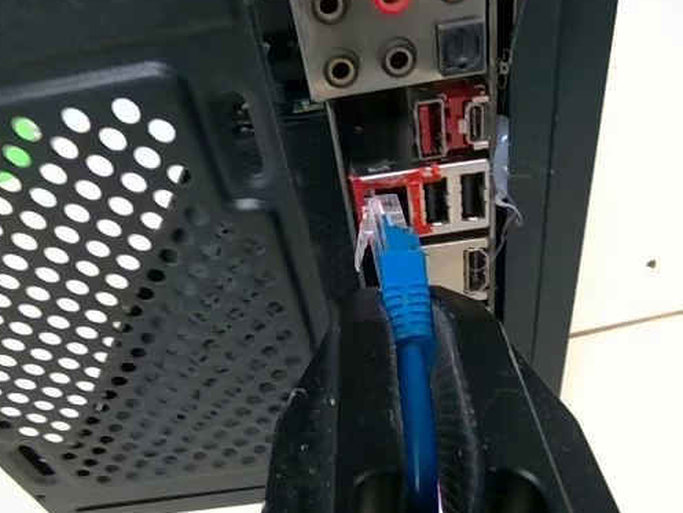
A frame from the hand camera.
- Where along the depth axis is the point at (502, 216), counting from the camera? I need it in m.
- Around 0.14 m.
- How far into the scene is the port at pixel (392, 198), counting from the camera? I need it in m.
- Around 0.13 m.
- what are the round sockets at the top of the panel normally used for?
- plugging in audio gear like speakers or headphones
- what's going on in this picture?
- a black gripper is holding a blue cable with a clear plug up to the ports on the back of a black computer case.
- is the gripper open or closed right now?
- it's closed around the cable.
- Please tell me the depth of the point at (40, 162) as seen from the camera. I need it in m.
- Around 0.12 m.
